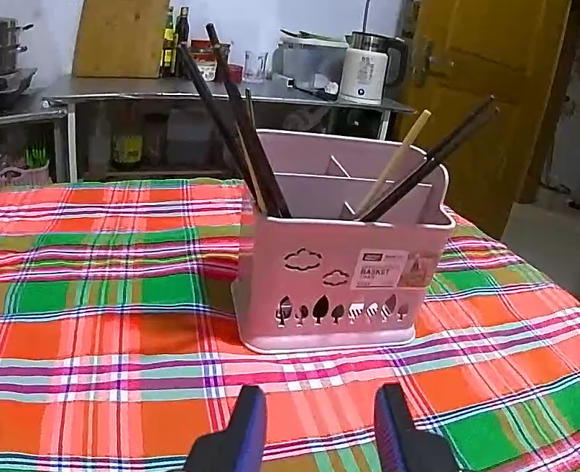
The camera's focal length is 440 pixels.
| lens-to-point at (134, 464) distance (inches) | 8.5 |
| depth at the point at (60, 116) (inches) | 41.7 |
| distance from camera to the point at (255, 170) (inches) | 10.2 |
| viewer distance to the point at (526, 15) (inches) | 60.4 |
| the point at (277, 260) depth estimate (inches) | 11.4 |
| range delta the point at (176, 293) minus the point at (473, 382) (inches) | 1.9 |
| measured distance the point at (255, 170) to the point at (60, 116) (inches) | 41.2 |
